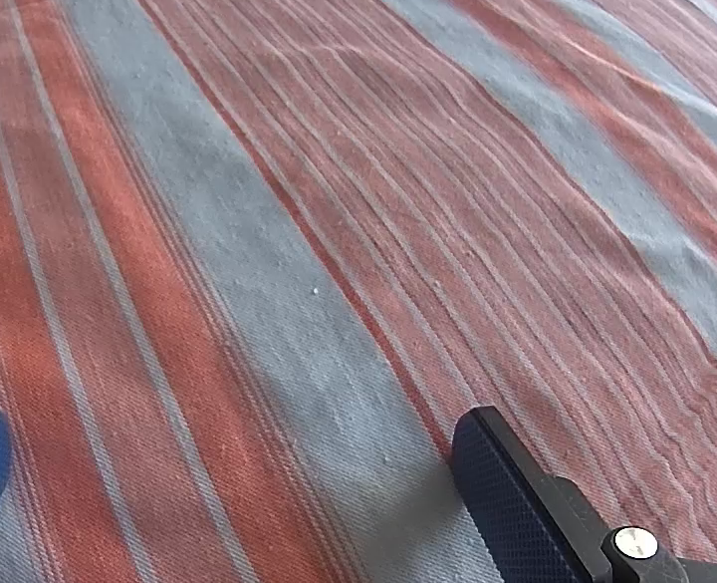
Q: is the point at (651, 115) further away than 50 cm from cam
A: no
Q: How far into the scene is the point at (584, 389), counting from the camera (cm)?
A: Roughly 13.8 cm from the viewpoint.
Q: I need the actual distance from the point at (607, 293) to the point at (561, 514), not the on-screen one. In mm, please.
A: 85 mm
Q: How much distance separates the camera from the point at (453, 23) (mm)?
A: About 217 mm from the camera.
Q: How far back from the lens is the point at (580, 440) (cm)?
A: Estimated at 13.0 cm.
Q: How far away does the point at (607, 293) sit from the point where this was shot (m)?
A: 0.155 m, roughly.
